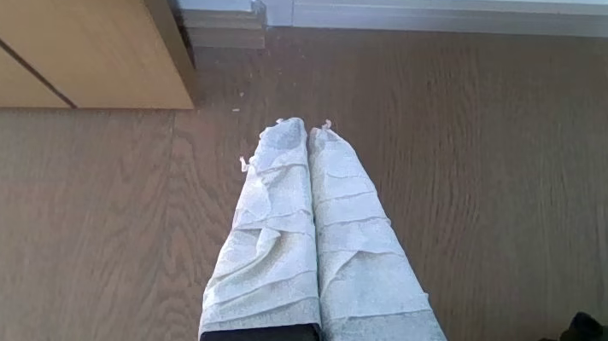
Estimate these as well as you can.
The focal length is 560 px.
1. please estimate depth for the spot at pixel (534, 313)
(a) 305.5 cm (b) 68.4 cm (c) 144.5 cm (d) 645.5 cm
b
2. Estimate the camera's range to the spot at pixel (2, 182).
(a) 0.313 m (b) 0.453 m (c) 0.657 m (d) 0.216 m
c
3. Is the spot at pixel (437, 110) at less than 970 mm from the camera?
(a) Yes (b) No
a
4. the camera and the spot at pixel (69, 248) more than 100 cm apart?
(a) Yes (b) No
b
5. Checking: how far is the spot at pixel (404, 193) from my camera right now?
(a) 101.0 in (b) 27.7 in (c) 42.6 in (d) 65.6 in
b
